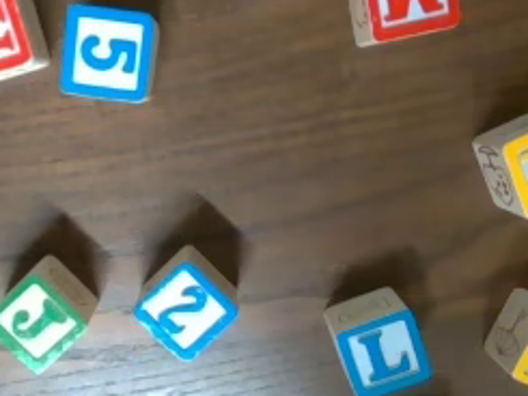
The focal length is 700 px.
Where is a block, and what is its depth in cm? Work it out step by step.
Pixel: (371, 323)
Opposite edges: (361, 295), (395, 391)
Size in pixels = √((395 - 361)² + (391 - 295)²) = 102 px
Physical size ≈ 4.0 cm
Depth = focal length · physical size / size in pixels = 700 · 4.0 / 102 = 27.5 cm
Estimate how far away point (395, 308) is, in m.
0.27
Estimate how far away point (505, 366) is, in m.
0.27
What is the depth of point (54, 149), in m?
0.28
